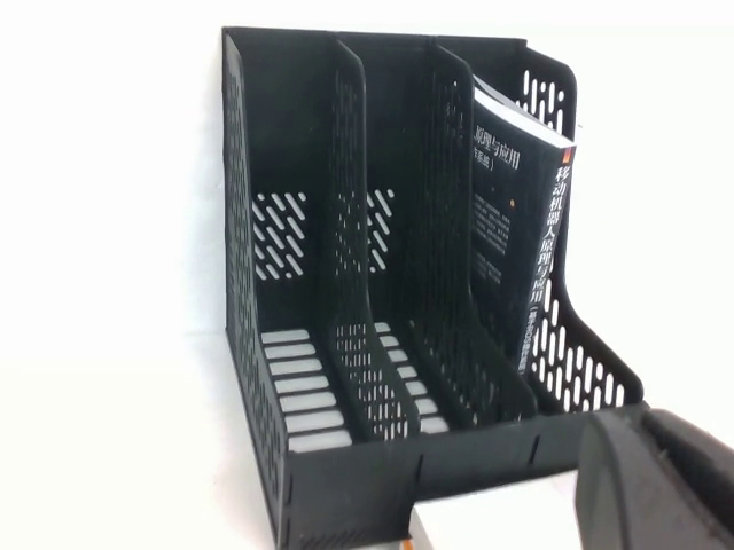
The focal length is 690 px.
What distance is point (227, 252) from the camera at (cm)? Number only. 58.0
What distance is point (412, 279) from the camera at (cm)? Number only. 62.8
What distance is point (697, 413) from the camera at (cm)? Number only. 60.6
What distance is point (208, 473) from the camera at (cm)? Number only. 48.2
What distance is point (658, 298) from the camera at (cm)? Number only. 76.7
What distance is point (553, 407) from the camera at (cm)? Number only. 56.1
